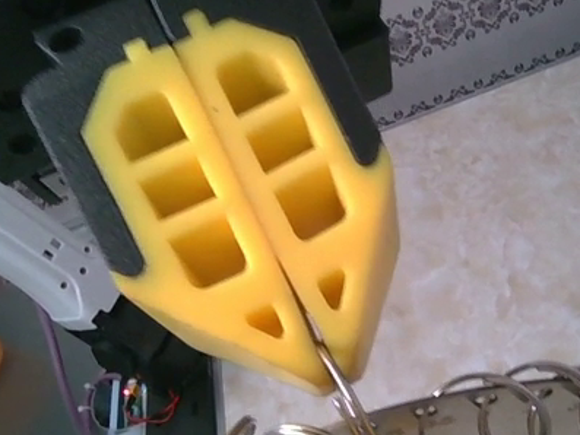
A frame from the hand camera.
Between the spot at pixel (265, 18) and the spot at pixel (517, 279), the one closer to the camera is the spot at pixel (265, 18).
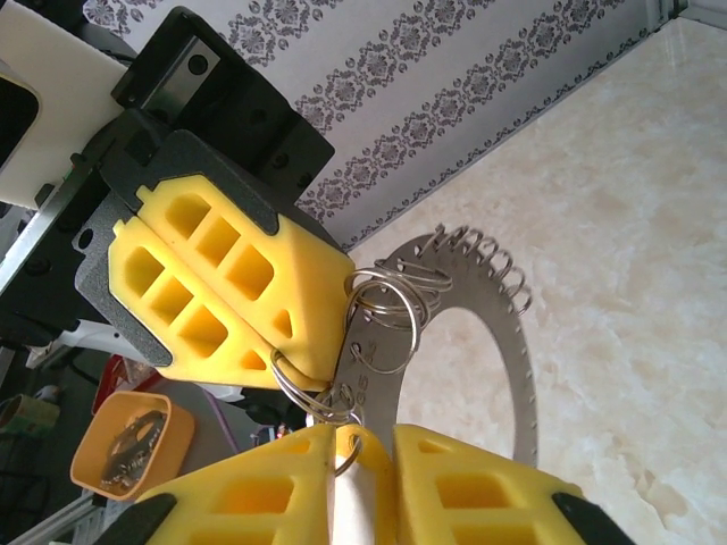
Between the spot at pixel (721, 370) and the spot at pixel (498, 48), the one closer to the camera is the spot at pixel (721, 370).
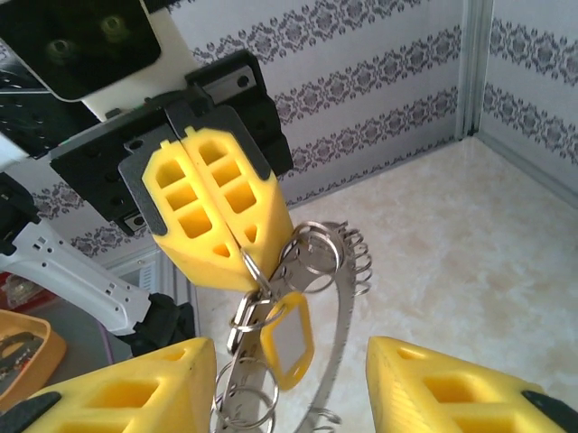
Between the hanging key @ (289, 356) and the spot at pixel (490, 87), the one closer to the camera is the hanging key @ (289, 356).
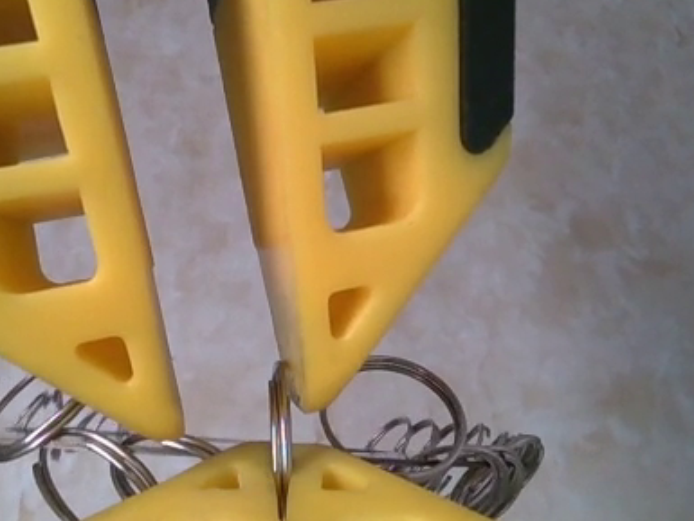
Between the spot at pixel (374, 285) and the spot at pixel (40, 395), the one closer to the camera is the spot at pixel (374, 285).
